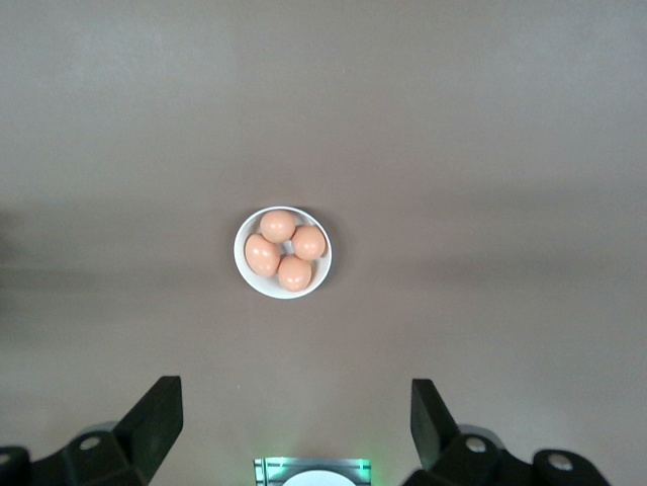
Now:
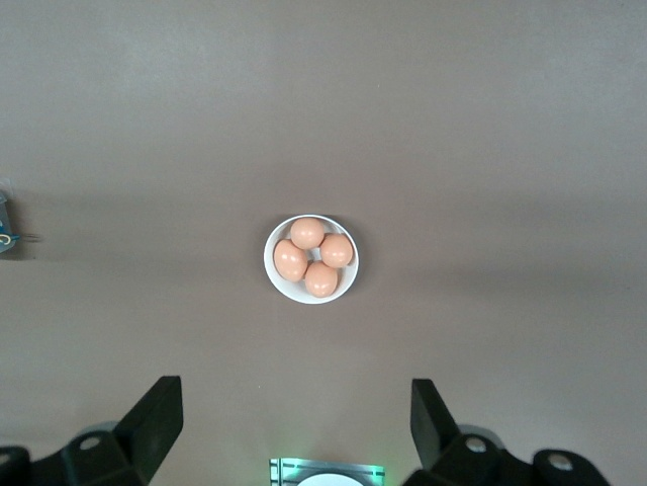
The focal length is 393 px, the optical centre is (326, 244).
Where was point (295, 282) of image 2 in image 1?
[268, 277]
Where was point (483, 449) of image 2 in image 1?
on the gripper
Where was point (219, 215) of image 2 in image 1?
[187, 211]
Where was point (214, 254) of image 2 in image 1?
[184, 252]
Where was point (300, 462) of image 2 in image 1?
[285, 460]
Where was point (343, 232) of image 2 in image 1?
[314, 223]
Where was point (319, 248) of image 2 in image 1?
[291, 241]
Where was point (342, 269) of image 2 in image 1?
[316, 262]
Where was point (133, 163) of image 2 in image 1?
[93, 161]
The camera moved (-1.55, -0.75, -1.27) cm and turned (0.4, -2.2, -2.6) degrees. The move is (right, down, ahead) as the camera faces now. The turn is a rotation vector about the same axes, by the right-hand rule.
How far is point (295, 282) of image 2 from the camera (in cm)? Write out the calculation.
Match in image 1: (268, 277)
Lens distortion: small
Without the rotation = (268, 277) rotated by (-0.4, 2.2, 2.6) degrees = (282, 277)
Parallax in x = 282 - 295 = -13 px
Pixels from centre = 282 - 326 = -44 px
Depth = (focal length * move right - pixels from centre * move ahead) / parallax = (393 * (-1.55) - (-44) * (-1.27)) / (-13) = (-609.15 - 55.88) / (-13) = -665.03 / (-13) = 51.2 cm
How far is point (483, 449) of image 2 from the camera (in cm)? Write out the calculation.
Match in image 1: it moves with the camera, so can't triangulate
Estimated depth ≈ 10.2 cm
